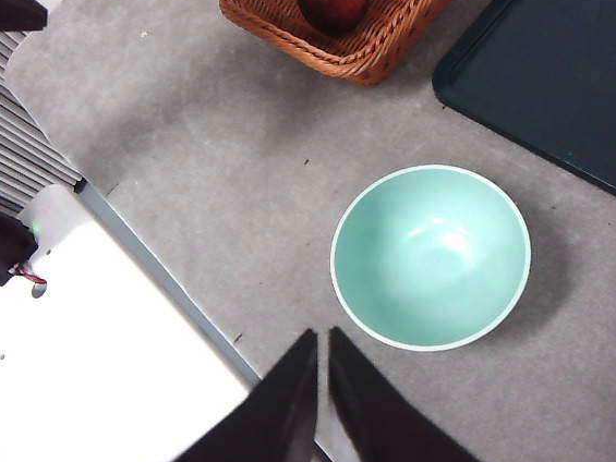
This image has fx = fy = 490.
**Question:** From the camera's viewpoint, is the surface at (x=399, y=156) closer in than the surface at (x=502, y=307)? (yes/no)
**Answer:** no

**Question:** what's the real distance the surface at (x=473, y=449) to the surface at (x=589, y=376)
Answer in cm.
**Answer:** about 8.1 cm

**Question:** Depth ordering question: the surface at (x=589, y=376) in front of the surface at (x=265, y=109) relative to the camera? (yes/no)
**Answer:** yes

